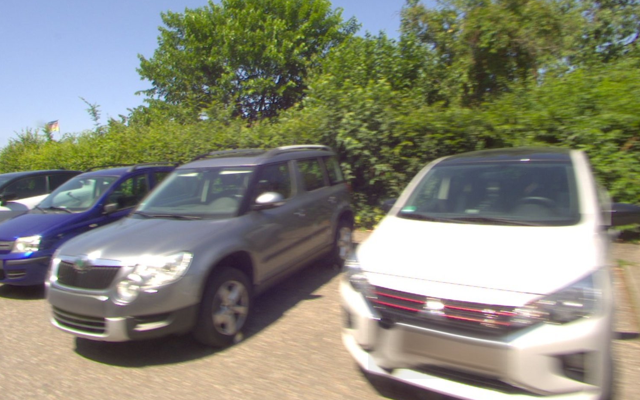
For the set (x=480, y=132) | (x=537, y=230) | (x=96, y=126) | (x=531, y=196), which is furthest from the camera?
(x=96, y=126)

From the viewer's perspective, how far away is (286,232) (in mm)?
4435

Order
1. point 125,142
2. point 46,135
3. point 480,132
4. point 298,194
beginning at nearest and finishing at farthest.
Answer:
1. point 298,194
2. point 480,132
3. point 125,142
4. point 46,135

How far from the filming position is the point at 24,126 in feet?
55.0

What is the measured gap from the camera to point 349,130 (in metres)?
8.17

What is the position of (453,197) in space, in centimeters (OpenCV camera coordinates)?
(138, -2, 446)

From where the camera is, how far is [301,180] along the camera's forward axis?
4884mm

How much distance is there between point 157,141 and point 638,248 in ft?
35.2

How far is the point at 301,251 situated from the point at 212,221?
1382 mm

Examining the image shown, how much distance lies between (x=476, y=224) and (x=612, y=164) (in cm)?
441

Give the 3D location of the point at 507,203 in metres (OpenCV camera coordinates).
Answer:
(2.14, 0.03, 4.94)

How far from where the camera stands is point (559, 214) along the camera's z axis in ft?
12.6

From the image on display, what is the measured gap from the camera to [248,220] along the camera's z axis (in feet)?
13.0

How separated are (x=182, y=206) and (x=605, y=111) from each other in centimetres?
631

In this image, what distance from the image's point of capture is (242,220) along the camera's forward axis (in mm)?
3873

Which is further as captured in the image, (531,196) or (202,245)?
(531,196)

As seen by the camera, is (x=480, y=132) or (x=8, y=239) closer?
(x=8, y=239)

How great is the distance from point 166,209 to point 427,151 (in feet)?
16.0

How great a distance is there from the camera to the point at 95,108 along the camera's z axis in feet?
47.0

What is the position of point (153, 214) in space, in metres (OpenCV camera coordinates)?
(-1.66, 0.14, 4.14)

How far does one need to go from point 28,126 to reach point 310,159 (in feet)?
53.9

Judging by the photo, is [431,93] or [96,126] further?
[96,126]

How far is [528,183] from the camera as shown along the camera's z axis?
4.89 meters
